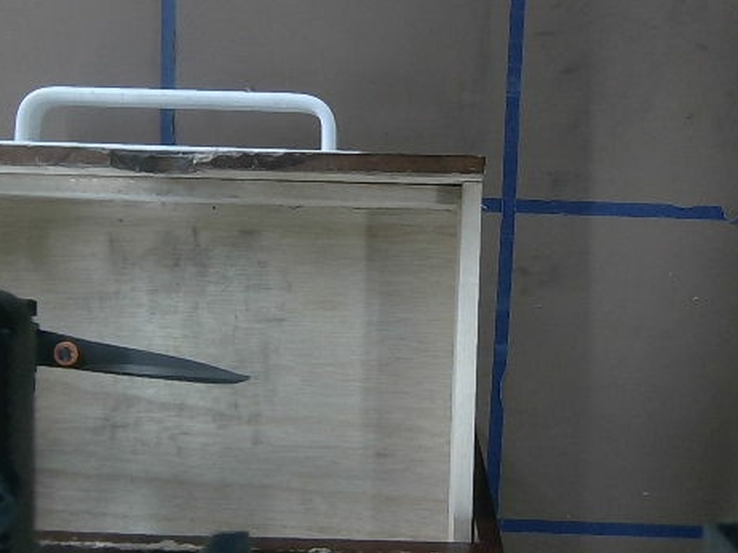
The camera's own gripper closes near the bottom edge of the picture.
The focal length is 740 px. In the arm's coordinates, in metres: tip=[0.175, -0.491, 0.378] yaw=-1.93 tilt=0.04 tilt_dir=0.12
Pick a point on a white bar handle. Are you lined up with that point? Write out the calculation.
White bar handle: at (47, 98)
Spot straight below the gripper: (449, 349)
Offset right in the image ~ -0.209 m
Offset up in the image ~ 0.137 m
Image right, in the arm's axes = (cos(yaw), sin(yaw)) = (cos(-1.93), sin(-1.93)) = (-0.352, -0.936)
Image up, in the arm's axes = (-sin(yaw), cos(yaw)) = (0.936, -0.352)
Move = offset right * image right + offset up * image up = -0.209 * (-0.352, -0.936) + 0.137 * (0.936, -0.352) = (0.202, 0.147) m
Target = tip + move = (0.175, -0.491) + (0.202, 0.147) = (0.377, -0.344) m
Distance to move = sqrt(0.202**2 + 0.147**2) = 0.250 m
Lined up (within 0.02 m)? 0.250 >= 0.02, so no
